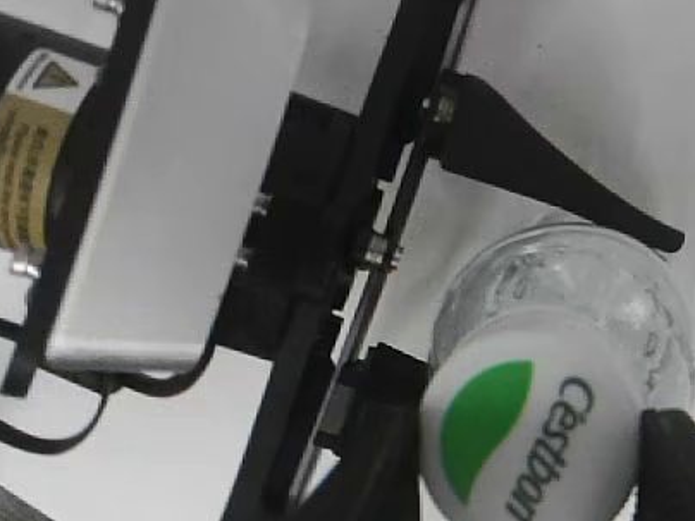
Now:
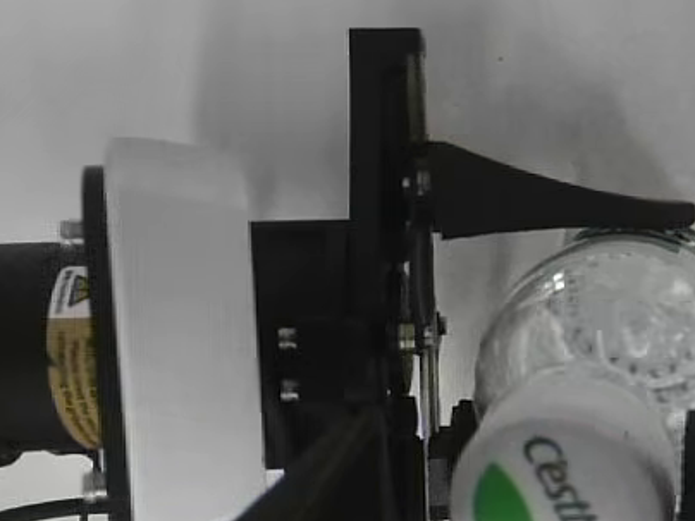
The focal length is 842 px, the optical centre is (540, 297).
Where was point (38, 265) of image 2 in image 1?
[12, 37]
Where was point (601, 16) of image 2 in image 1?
[645, 37]
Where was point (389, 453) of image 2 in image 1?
[307, 361]
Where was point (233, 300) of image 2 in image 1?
[255, 125]
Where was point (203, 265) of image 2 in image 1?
[241, 79]
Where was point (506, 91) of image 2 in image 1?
[530, 71]
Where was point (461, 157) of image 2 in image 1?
[491, 101]
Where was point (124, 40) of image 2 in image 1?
out of view
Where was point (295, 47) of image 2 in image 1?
out of view
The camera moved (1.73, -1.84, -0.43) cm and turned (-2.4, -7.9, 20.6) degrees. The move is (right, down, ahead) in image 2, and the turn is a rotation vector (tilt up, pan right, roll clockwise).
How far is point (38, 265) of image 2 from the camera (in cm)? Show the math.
In image 1: (12, 37)
Lens distortion: small
With the camera's turn undone = (12, 37) rotated by (2.4, 7.9, -20.6) degrees = (98, 190)
Disparity in y = 190 − 265 = -75 px
Pixels from centre = 190 − 297 = -107 px
Depth = (focal length × move down − pixels from centre × move ahead) ÷ disparity = (842 × (-1.84) − (-107) × (-0.43)) ÷ (-75) = (-1549.28 − 46.01) ÷ (-75) = -1595.29 ÷ (-75) = 21.3 cm
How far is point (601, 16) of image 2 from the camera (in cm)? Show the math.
In image 1: (645, 37)
Lens distortion: small
With the camera's turn undone = (645, 37) rotated by (2.4, 7.9, -20.6) degrees = (656, -49)
Disparity in y = -49 − 16 = -65 px
Pixels from centre = -49 − 297 = -346 px
Depth = (focal length × move down − pixels from centre × move ahead) ÷ disparity = (842 × (-1.84) − (-346) × (-0.43)) ÷ (-65) = (-1549.28 − 148.78) ÷ (-65) = -1698.06 ÷ (-65) = 26.1 cm
